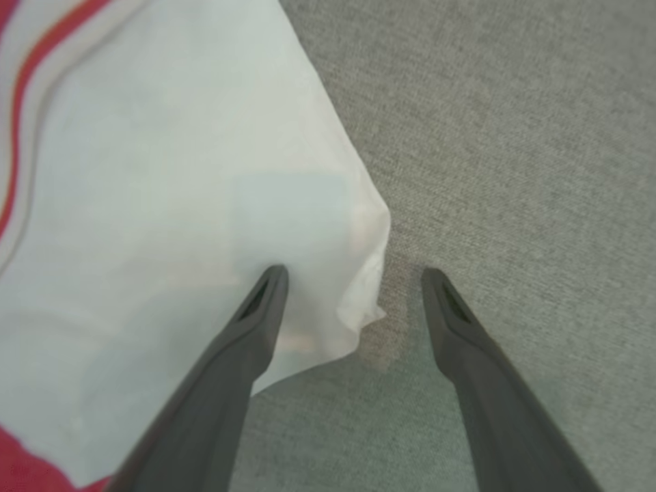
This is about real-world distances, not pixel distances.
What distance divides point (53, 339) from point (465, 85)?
0.155m

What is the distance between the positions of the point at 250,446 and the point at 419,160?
0.109 metres

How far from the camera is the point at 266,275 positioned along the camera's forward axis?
100 millimetres

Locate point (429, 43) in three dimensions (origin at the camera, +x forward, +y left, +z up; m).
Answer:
(0.106, -0.033, 0.066)

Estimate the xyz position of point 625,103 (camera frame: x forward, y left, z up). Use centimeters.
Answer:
(11.0, -10.4, 5.0)

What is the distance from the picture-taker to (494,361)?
0.072 m

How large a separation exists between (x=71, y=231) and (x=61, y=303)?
23 millimetres

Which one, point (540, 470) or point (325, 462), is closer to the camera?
point (540, 470)

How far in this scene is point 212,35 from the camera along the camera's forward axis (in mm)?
102

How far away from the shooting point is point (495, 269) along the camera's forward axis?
0.359ft

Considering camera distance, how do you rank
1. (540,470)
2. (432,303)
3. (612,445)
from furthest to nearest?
1. (612,445)
2. (432,303)
3. (540,470)

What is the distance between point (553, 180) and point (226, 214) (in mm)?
108

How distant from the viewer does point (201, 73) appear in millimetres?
102

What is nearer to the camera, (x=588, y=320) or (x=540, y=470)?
(x=540, y=470)

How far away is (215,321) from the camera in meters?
0.108

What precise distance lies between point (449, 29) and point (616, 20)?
2.48 inches

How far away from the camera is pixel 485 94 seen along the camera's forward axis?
107mm

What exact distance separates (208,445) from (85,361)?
72mm

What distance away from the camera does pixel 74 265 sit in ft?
0.344

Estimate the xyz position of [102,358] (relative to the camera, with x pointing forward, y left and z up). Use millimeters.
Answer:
(108, 72, -36)

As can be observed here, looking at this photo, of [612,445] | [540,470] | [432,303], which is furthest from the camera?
[612,445]

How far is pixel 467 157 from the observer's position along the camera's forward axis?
107 mm

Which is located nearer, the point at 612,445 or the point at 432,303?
the point at 432,303
